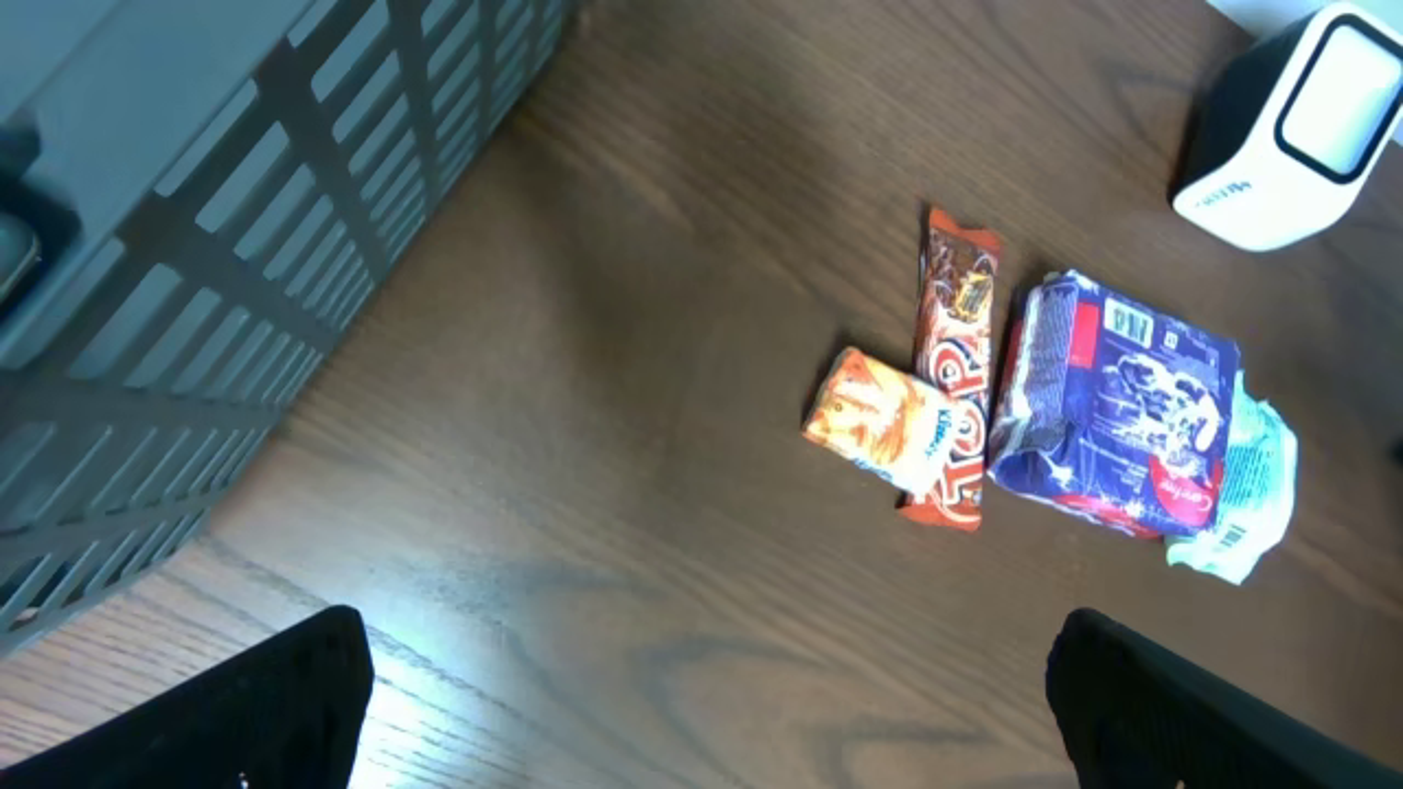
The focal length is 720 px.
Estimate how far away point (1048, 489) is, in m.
0.379
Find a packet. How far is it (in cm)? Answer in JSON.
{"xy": [956, 250], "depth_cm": 40.5}
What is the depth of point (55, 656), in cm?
30.0
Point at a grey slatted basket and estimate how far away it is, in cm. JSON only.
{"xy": [154, 380], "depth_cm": 17.6}
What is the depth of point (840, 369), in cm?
37.7
